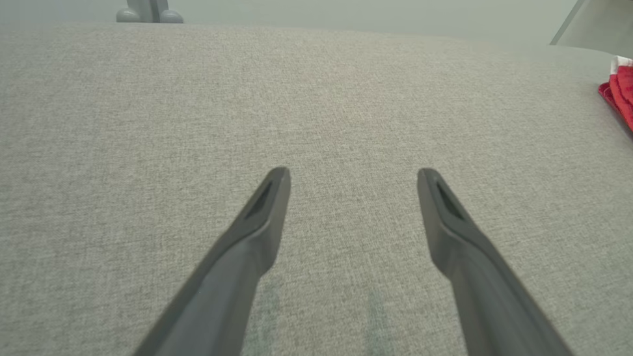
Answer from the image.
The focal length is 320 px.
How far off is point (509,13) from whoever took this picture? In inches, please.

26.8 in

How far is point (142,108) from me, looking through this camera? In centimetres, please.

20.2 cm

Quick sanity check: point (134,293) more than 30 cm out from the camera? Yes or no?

no

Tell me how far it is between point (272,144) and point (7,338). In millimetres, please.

138 mm

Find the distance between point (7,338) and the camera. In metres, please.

0.120 m

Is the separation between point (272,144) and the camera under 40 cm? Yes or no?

yes

